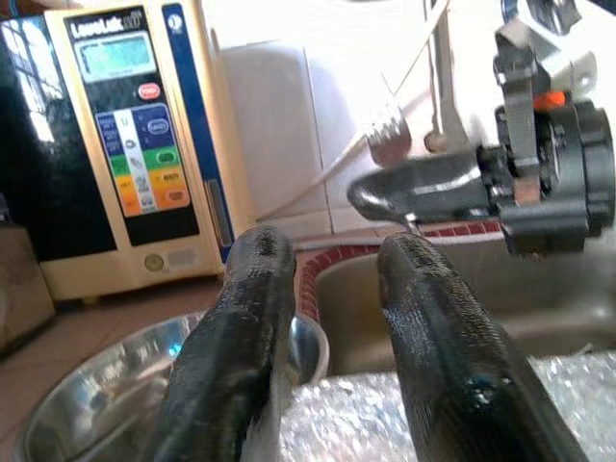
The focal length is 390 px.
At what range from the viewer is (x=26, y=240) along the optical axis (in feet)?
1.192

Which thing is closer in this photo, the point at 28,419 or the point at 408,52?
the point at 28,419

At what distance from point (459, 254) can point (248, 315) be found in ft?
1.512

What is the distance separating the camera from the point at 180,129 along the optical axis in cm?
36.8

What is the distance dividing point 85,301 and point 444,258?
17.29 inches

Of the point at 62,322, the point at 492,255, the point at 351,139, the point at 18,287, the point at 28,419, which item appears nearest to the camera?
the point at 28,419

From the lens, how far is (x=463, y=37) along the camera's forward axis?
1.695ft

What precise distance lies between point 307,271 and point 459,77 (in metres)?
0.344

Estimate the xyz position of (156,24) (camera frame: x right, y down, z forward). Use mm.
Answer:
(-141, -188, 351)

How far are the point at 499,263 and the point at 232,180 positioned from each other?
1.125 feet

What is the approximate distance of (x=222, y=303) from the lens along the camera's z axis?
0.069 m

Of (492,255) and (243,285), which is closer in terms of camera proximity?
(243,285)

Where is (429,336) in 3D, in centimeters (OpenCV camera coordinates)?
(2.0, 1.8, 6.4)

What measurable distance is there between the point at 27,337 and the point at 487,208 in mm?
401

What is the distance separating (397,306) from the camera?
83mm

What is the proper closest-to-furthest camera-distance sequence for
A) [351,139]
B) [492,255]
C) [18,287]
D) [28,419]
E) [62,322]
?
[28,419] < [18,287] < [62,322] < [492,255] < [351,139]

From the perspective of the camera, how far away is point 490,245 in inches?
18.88

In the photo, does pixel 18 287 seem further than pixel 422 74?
No

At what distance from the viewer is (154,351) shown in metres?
0.268

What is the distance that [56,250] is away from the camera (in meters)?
0.385

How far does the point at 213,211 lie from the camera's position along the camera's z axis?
15.23 inches

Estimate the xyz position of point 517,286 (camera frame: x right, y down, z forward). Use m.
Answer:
(0.265, 0.072, 0.494)

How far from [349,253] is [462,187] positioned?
1.007 feet
